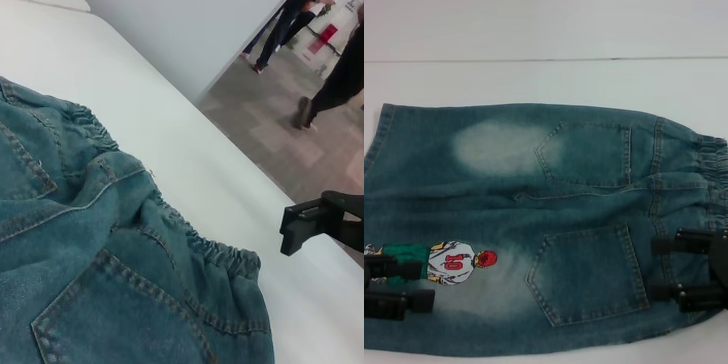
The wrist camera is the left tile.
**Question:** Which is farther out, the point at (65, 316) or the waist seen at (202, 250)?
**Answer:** That's the waist seen at (202, 250).

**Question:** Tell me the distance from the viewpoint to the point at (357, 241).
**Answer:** The camera is 495 mm from the point at (357, 241).

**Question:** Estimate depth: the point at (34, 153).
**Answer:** Depth: 447 mm.

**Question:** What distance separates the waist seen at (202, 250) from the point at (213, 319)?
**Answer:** Close to 70 mm.

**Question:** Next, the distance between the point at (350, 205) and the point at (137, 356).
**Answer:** roughly 219 mm

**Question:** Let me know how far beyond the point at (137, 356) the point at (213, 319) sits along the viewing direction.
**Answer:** Something like 80 mm.

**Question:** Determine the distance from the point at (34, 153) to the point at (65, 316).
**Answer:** They're about 141 mm apart.

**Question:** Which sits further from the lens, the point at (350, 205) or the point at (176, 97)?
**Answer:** The point at (176, 97) is the farther one.

